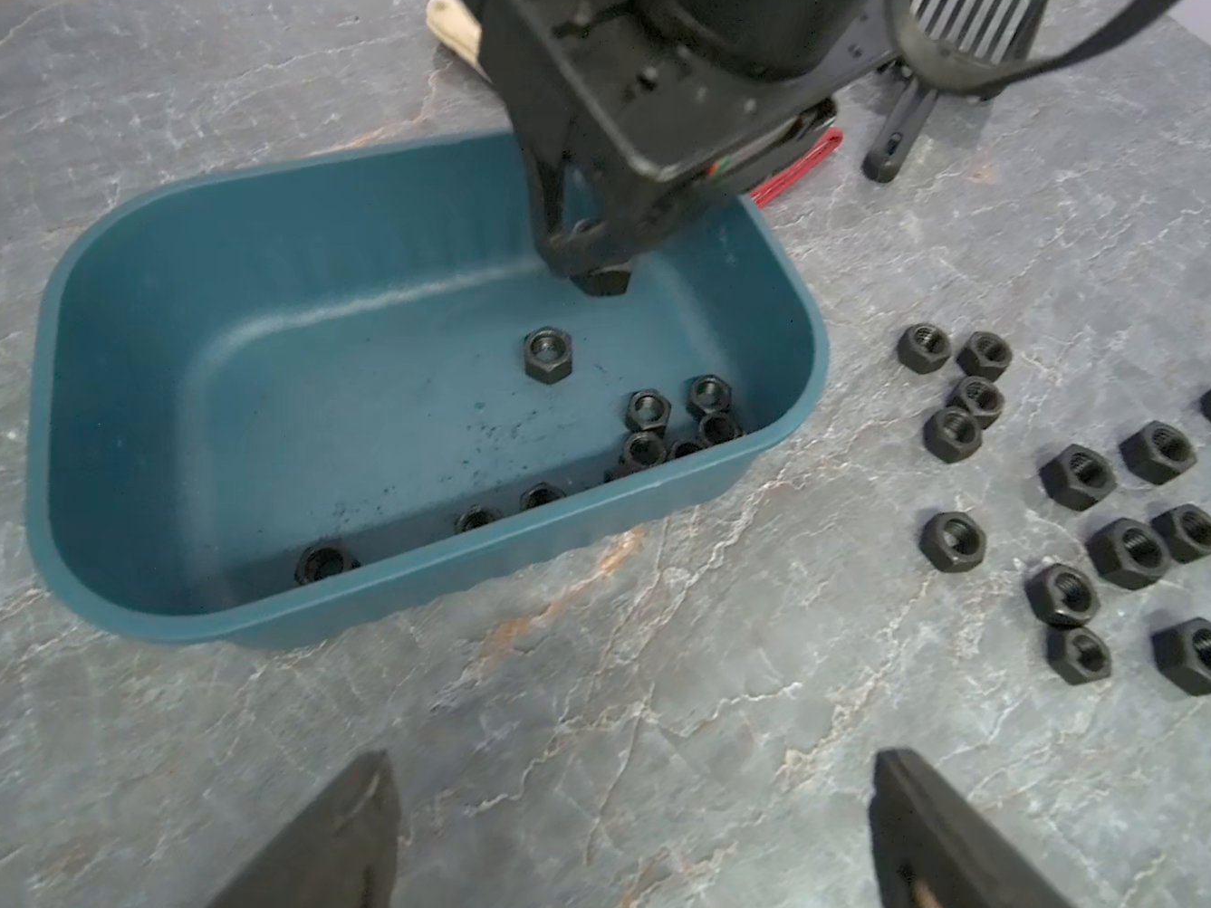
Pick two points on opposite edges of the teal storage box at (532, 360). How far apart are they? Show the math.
Physical span: about 24.3 cm
Opposite edges: (29, 450), (816, 310)
Span in pixels = sqrt((816 - 29)^2 + (450 - 310)^2) = 799 px
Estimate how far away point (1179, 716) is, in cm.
23.0
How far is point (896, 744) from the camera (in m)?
0.215
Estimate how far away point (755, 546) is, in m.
0.247
